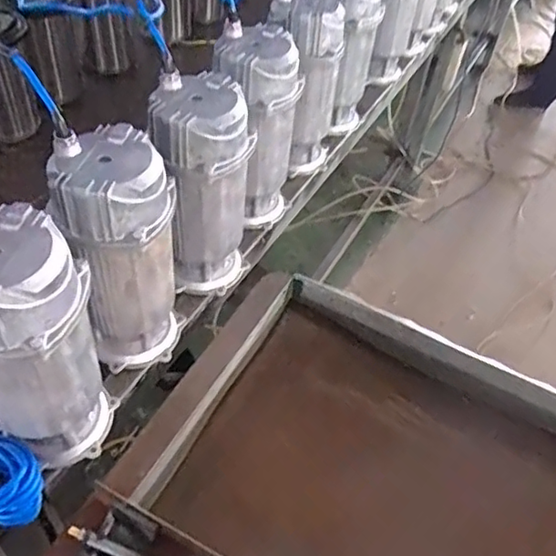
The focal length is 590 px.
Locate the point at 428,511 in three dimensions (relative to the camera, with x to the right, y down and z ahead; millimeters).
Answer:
(216, 335, 842)

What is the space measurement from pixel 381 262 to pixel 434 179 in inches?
23.30

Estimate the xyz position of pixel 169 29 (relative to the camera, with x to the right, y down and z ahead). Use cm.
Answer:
(-26.3, -60.6, 143.4)

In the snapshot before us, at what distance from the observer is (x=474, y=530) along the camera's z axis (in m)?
0.84

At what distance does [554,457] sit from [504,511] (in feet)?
0.35

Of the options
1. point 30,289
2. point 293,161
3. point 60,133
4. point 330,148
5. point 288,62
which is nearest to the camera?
point 30,289

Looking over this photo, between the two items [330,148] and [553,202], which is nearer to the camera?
[330,148]

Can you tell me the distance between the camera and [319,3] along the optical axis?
943 millimetres

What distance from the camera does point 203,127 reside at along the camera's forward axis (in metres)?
0.69

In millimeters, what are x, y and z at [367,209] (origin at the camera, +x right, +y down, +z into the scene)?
(316, -242, 2070)

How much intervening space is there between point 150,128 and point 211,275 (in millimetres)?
262

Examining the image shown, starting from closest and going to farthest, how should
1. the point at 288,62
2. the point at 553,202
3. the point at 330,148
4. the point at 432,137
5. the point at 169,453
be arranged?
the point at 169,453 → the point at 288,62 → the point at 330,148 → the point at 432,137 → the point at 553,202

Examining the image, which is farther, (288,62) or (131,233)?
(288,62)

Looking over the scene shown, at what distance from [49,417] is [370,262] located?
1.65m

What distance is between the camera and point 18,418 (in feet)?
2.03

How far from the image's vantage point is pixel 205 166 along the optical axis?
71.4 centimetres

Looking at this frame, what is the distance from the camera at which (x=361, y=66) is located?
112.7cm

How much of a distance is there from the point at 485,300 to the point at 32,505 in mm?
1797

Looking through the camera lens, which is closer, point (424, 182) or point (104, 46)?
point (104, 46)

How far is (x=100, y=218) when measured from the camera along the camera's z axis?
59.9 centimetres

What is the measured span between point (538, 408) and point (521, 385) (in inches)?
1.56

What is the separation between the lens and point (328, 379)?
902mm

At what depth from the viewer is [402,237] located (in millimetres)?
2261
